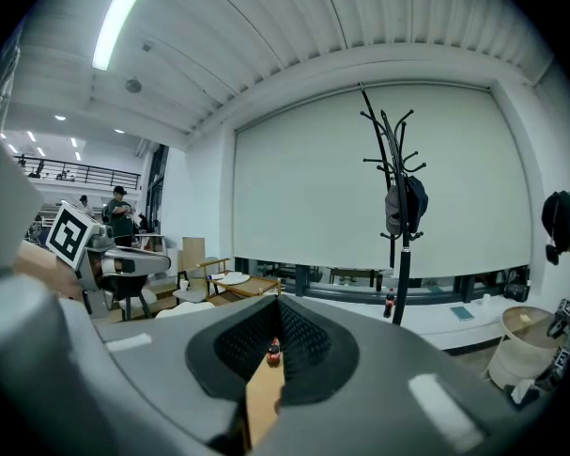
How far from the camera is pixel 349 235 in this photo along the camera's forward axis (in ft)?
3.715

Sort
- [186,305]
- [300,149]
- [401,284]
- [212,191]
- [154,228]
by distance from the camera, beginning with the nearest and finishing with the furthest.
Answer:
[401,284]
[186,305]
[300,149]
[212,191]
[154,228]

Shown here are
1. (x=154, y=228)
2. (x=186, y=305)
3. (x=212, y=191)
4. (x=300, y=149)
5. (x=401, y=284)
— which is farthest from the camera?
(x=154, y=228)

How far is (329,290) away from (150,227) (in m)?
5.861

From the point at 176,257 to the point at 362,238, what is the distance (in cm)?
273.9

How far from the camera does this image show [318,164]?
1.253 meters

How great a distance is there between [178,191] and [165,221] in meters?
0.832

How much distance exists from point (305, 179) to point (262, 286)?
39.90 inches

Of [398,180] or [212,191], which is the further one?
[212,191]

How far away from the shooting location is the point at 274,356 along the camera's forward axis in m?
0.494

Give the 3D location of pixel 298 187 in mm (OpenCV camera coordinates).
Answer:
(128, -391, 1348)

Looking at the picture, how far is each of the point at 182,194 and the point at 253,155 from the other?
4.881ft

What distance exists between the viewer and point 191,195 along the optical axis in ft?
6.382

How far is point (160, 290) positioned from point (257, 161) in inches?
88.72

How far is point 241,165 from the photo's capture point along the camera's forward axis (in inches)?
67.02

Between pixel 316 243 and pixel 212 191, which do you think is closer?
pixel 316 243

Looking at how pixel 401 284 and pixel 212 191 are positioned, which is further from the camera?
pixel 212 191

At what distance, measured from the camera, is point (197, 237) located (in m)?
1.834

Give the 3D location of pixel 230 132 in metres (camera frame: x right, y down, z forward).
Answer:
(-0.760, -1.353, 1.703)

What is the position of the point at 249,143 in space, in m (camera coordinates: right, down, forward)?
(-0.459, -1.101, 1.659)

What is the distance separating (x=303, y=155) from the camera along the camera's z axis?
1.320 meters

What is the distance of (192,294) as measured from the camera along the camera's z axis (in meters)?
1.200

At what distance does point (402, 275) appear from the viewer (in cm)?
55.6
